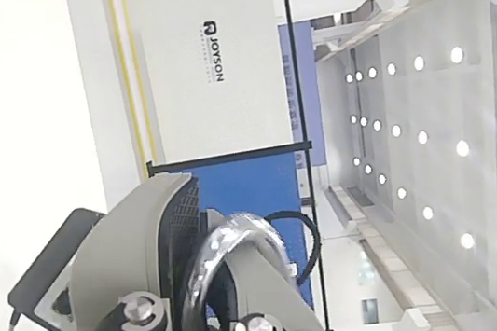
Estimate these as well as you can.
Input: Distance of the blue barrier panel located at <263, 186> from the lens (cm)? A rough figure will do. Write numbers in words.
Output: three hundred six centimetres
